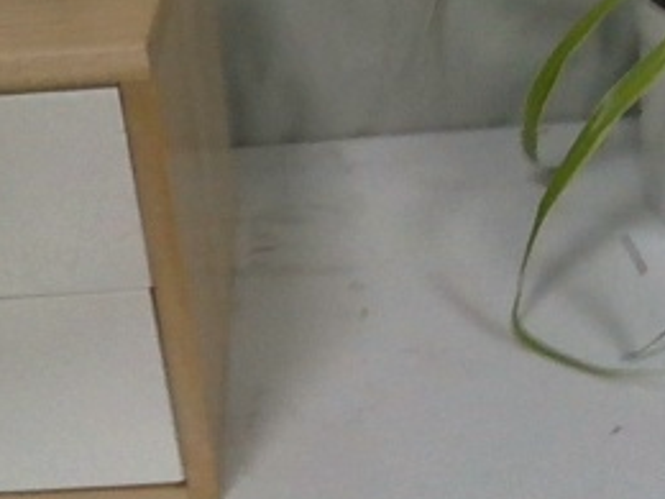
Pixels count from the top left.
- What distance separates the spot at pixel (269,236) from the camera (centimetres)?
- 62.3cm
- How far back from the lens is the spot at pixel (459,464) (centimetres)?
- 46.0cm
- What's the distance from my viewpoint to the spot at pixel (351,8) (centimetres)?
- 66.0cm
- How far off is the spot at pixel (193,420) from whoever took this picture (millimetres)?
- 408mm
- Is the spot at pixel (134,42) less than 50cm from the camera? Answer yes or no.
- yes
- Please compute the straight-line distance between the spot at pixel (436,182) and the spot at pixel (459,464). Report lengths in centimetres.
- 25.5cm
